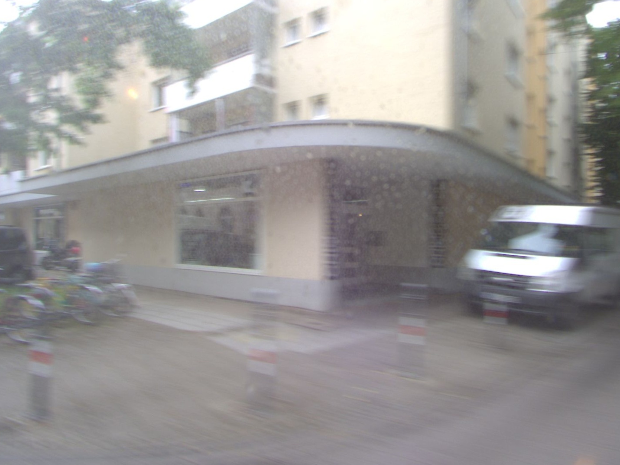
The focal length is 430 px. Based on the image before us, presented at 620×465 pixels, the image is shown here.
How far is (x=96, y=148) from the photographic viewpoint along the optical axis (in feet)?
66.4

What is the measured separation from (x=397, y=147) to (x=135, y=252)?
30.3ft

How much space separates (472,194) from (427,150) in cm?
630

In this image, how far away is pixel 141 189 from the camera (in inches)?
509

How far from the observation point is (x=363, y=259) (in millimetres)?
13004

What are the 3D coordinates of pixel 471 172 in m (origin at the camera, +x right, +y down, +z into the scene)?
(3.78, -1.35, 9.96)

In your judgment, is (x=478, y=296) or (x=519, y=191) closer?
(x=478, y=296)

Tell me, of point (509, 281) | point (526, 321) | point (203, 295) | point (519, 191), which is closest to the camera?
point (509, 281)

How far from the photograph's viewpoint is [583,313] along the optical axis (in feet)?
31.8

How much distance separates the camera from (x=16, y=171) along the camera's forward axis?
964 inches

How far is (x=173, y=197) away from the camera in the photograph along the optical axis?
38.9 ft

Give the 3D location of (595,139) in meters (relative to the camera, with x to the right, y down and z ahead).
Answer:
(17.73, -5.57, 26.29)

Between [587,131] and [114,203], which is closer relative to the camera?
[114,203]

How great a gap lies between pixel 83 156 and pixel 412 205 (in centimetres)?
1568

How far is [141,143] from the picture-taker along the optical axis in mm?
21813

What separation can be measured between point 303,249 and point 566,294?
4.89 metres

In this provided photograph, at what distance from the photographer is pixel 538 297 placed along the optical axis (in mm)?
7348

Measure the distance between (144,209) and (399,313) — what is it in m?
8.27

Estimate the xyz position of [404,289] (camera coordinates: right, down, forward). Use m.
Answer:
(2.64, 1.54, 11.91)

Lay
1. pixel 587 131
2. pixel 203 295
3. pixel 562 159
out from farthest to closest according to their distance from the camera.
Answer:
pixel 587 131
pixel 562 159
pixel 203 295

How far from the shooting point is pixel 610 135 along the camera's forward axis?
26255mm

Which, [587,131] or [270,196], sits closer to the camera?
[270,196]

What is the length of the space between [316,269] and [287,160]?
7.30ft
